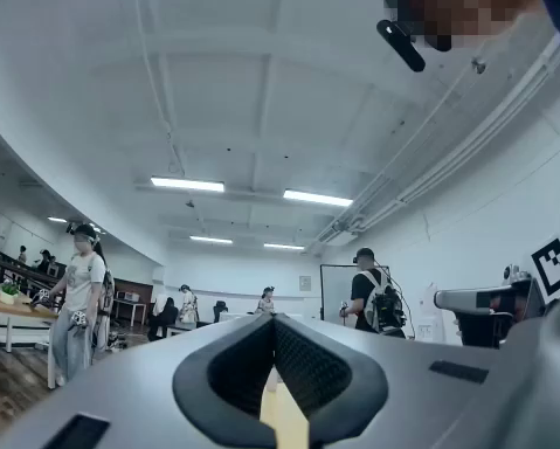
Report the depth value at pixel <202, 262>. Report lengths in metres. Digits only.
6.210
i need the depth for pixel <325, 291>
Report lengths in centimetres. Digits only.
231.9
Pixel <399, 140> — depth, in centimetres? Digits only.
292.4
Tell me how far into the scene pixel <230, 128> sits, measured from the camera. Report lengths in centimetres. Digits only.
283.9
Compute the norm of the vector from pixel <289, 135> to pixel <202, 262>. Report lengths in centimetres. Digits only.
538.0
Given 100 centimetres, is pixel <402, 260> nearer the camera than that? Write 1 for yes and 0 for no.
0
